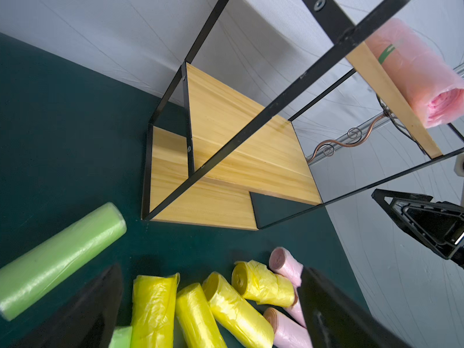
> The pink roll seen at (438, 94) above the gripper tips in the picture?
yes
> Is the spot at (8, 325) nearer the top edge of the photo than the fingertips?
no
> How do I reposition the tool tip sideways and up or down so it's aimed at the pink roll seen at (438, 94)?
23.4 centimetres right / 6.1 centimetres up
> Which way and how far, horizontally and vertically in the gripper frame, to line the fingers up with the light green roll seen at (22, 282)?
19.2 centimetres left / 9.7 centimetres down
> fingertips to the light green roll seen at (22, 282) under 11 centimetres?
no
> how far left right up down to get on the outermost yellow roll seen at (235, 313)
3.6 centimetres right / 24.1 centimetres down
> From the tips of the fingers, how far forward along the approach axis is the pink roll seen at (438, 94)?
14.9 centimetres
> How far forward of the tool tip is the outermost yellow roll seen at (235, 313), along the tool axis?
11.5 centimetres
